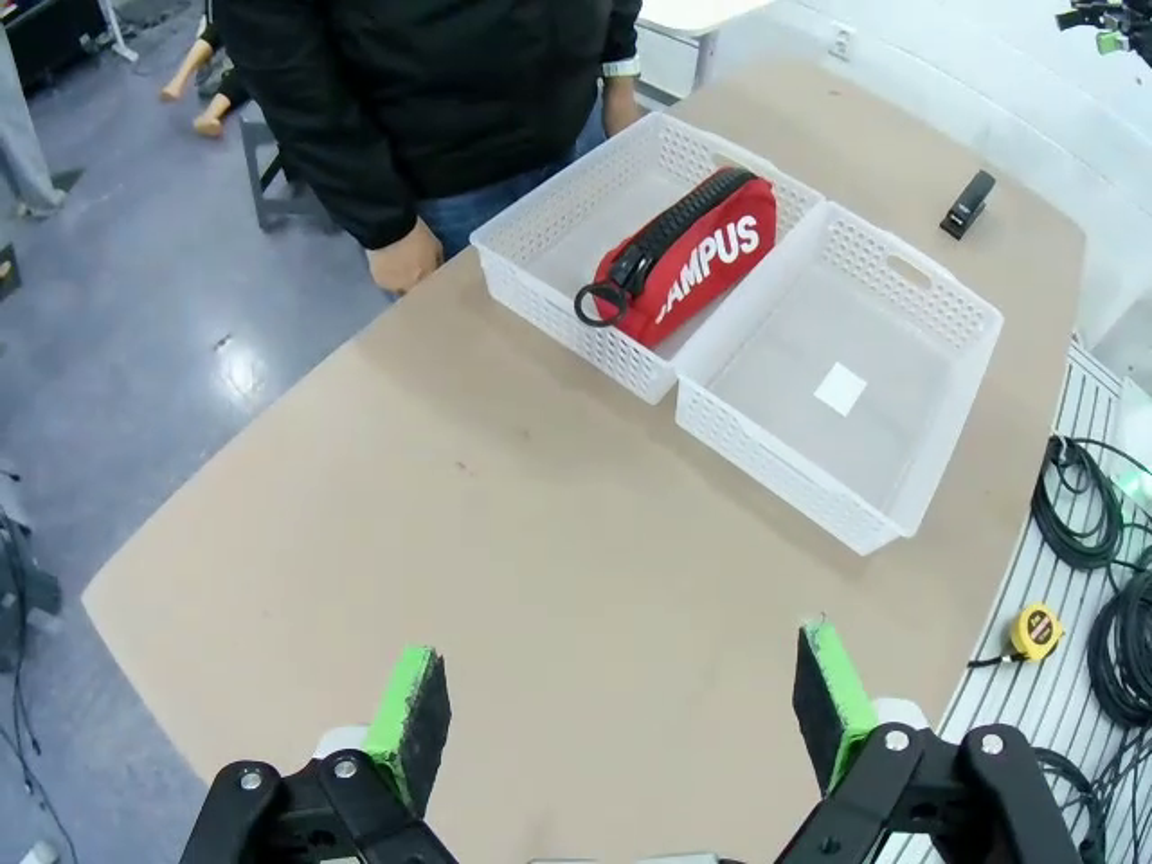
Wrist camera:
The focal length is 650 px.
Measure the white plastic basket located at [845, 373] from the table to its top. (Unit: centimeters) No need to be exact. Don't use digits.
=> seven centimetres
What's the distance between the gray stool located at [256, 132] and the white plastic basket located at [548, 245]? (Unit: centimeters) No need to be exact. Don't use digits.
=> one hundred forty-nine centimetres
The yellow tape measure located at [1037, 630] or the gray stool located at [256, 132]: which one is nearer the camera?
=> the yellow tape measure
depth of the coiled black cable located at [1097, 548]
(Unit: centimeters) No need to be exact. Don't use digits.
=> sixty-three centimetres
